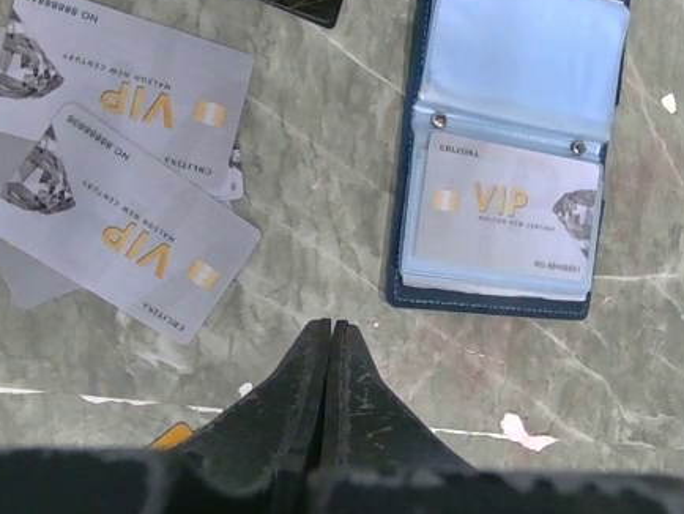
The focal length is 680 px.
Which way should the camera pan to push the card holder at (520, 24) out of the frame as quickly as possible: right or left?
left
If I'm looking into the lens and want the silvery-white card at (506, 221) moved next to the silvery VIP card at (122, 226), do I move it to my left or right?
right
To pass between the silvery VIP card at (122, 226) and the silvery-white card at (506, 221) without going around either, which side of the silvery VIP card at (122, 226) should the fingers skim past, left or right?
right
